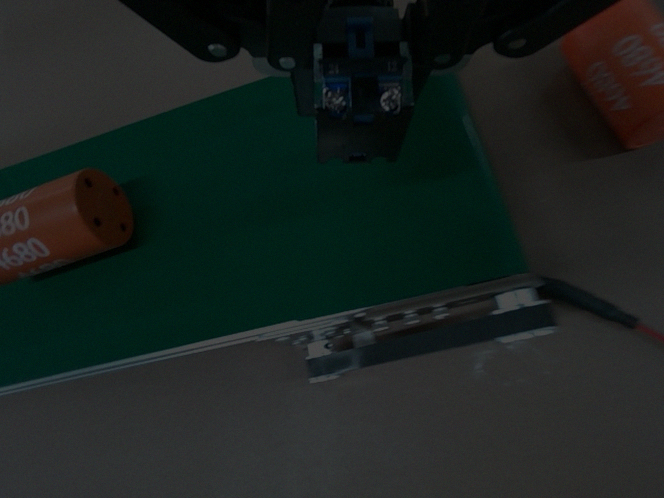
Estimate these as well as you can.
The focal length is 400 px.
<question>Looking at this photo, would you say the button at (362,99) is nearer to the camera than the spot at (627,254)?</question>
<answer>Yes</answer>
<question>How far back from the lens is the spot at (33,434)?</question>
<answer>29.0 cm</answer>
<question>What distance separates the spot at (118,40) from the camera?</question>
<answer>39.6 cm</answer>
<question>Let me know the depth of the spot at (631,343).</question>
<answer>21.8 cm</answer>
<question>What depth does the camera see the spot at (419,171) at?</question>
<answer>20.4 cm</answer>
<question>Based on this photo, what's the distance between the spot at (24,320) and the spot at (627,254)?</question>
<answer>35.4 cm</answer>
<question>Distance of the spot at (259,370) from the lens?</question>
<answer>26.4 cm</answer>
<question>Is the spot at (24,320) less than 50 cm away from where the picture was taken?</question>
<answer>Yes</answer>
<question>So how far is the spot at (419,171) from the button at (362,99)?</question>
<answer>9.7 cm</answer>
